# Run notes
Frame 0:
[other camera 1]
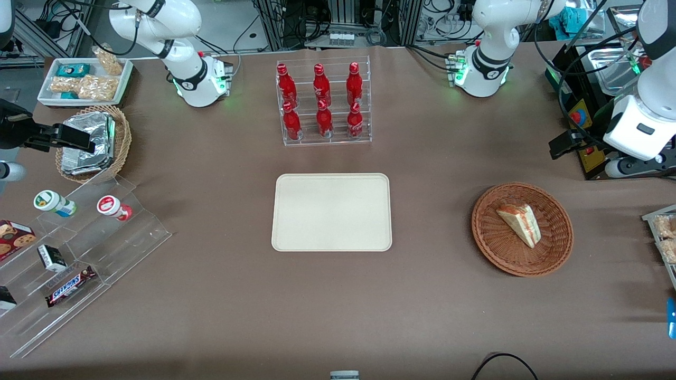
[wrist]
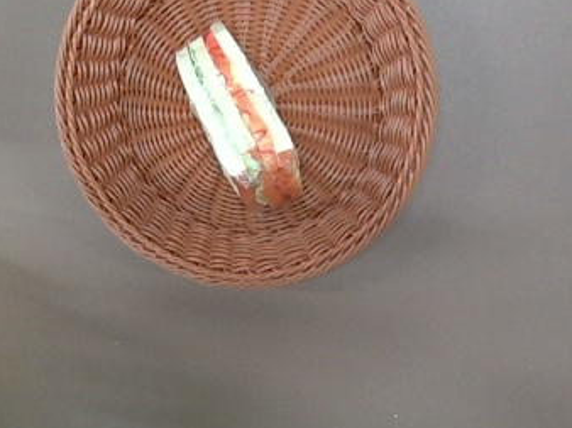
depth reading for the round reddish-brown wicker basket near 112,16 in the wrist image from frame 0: 523 mm
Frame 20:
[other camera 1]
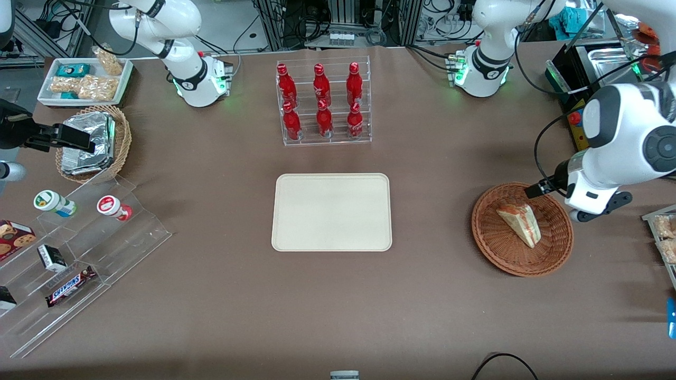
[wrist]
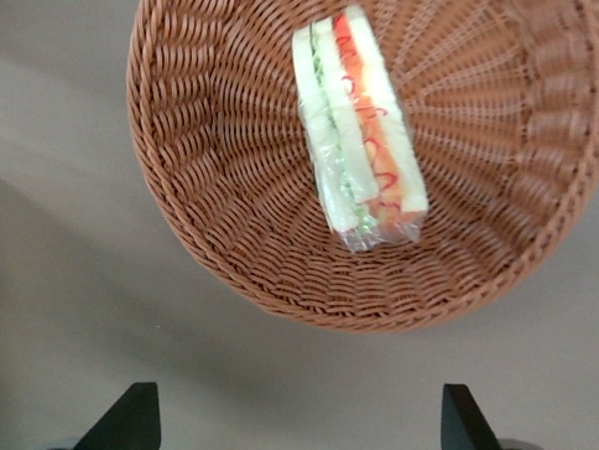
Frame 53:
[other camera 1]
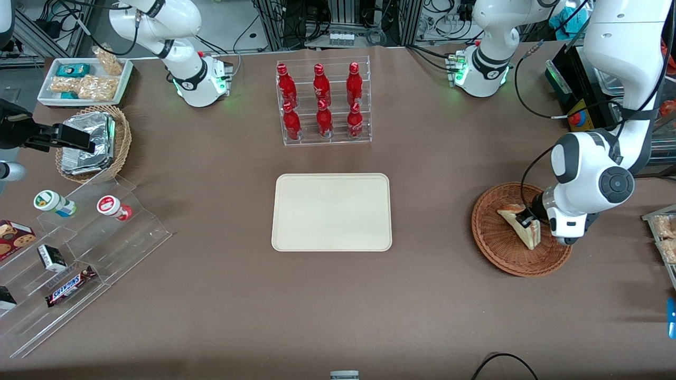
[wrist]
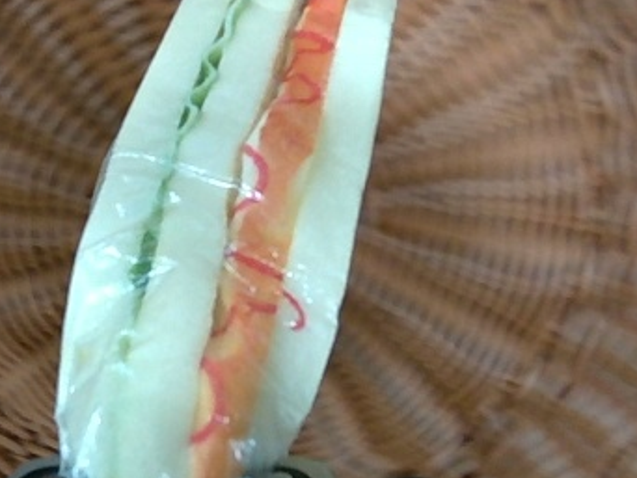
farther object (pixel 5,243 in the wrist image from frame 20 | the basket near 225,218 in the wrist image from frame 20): pixel 5,243 in the wrist image from frame 20
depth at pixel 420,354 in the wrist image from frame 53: 237 mm
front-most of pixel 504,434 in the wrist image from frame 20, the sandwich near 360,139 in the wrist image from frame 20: the sandwich near 360,139 in the wrist image from frame 20
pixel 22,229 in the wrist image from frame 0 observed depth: 605 mm
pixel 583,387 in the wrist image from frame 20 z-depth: 378 mm
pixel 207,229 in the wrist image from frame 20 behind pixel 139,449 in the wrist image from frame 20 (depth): 205 mm
